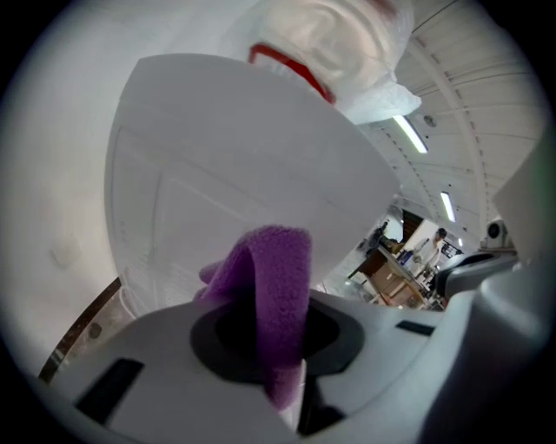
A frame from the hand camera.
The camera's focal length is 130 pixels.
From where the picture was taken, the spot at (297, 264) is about 7 centimetres away.
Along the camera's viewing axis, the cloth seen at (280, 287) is 7 centimetres out.
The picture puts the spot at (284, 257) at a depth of 7 centimetres.
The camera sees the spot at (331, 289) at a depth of 139 centimetres.
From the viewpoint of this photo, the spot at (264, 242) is 7 centimetres away.
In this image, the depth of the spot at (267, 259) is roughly 7 centimetres.
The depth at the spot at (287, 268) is 7 centimetres.
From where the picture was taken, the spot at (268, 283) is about 7 centimetres away.
